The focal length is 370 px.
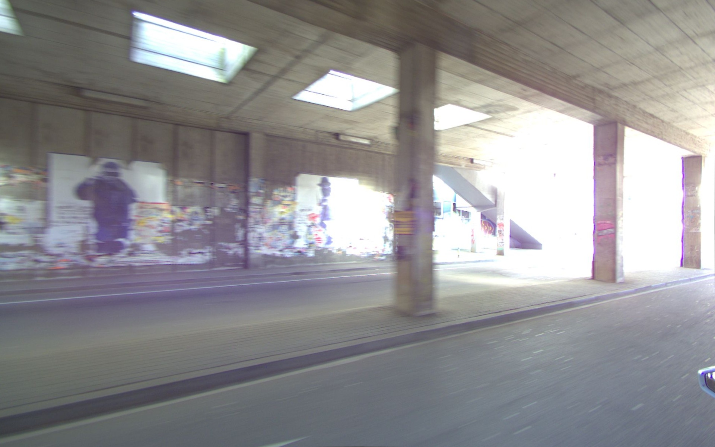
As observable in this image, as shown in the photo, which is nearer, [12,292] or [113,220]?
[12,292]

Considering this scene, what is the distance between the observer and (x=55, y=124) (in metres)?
9.69

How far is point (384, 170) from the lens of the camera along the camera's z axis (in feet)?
52.3

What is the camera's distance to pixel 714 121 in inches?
469

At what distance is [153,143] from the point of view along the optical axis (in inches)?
432

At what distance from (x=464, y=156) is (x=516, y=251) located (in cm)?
653

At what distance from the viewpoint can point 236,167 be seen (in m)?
12.4

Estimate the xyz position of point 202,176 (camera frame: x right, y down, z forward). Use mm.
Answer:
(-5074, -1548, 11755)

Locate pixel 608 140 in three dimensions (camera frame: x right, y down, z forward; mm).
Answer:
(6554, -2162, 9668)

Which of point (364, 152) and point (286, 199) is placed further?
point (364, 152)

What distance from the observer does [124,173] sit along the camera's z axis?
1057 cm

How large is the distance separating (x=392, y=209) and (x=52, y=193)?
947 cm

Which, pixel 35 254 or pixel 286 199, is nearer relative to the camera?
pixel 35 254

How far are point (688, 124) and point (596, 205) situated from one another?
19.0ft

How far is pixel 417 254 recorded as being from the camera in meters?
5.66

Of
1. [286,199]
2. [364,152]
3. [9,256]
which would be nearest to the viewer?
[9,256]

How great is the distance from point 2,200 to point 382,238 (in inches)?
472

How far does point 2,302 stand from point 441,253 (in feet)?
53.7

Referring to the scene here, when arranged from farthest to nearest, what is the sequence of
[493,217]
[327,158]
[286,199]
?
[493,217]
[327,158]
[286,199]

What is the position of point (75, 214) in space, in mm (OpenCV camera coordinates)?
(-7738, -297, 9942)

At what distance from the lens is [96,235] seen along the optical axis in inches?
402

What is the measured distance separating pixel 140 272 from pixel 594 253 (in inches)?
506

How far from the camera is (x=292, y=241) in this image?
44.2 ft
